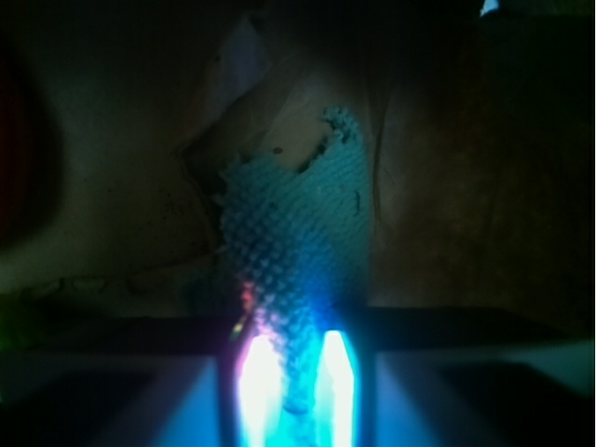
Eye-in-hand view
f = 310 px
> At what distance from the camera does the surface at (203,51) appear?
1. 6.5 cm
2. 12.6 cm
1
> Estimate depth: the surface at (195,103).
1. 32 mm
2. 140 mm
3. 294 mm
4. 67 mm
4
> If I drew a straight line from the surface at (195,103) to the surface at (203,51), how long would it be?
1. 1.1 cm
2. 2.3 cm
1
